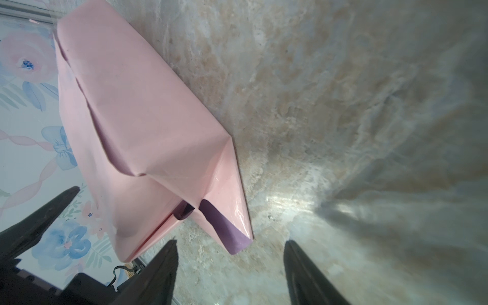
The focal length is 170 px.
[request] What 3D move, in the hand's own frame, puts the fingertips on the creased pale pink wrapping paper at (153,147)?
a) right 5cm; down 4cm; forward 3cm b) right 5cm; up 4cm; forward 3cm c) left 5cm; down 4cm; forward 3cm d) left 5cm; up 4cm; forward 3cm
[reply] d
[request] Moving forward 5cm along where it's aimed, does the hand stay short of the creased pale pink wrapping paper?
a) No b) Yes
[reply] a
